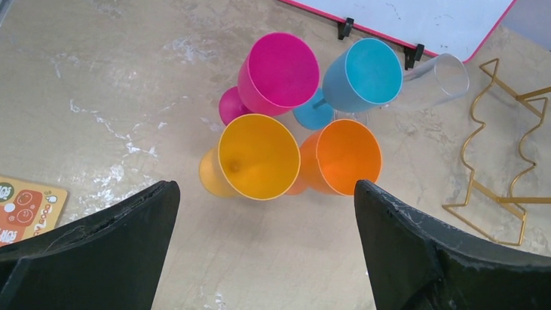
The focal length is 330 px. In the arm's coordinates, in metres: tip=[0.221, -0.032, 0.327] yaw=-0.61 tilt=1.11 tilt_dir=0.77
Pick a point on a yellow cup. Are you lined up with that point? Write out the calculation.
Yellow cup: pixel (249, 167)
Spot straight below the gripper: (190, 203)
Offset right in the image ≈ 0.065 m
Offset up in the image ≈ 0.044 m
Image right, in the arm's axes = (cos(yaw), sin(yaw)) = (cos(-0.61), sin(-0.61)) = (0.820, -0.573)
Image up, in the arm's axes = (-sin(yaw), cos(yaw)) = (0.573, 0.820)
Move = offset right * image right + offset up * image up = 0.065 * (0.820, -0.573) + 0.044 * (0.573, 0.820) = (0.079, -0.001) m
Goal = tip + move = (0.221, -0.032) + (0.079, -0.001) = (0.300, -0.033) m
Distance to move = sqrt(0.079^2 + (-0.001)^2) = 0.079 m
Lined up (within 0.02 m)? 0.079 >= 0.02, so no
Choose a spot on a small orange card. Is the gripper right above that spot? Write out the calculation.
Small orange card: pixel (10, 207)
Spot straight below the gripper: (190, 203)
Offset right in the image ≈ -0.196 m
Offset up in the image ≈ -0.008 m
Image right, in the arm's axes = (cos(yaw), sin(yaw)) = (cos(-0.61), sin(-0.61)) = (0.820, -0.573)
Image up, in the arm's axes = (-sin(yaw), cos(yaw)) = (0.573, 0.820)
Move = offset right * image right + offset up * image up = -0.196 * (0.820, -0.573) + (-0.008) * (0.573, 0.820) = (-0.165, 0.106) m
Goal = tip + move = (0.221, -0.032) + (-0.165, 0.106) = (0.056, 0.074) m
Distance to move = sqrt((-0.165)^2 + 0.106^2) = 0.196 m
Lined up (within 0.02 m)? 0.196 >= 0.02, so no
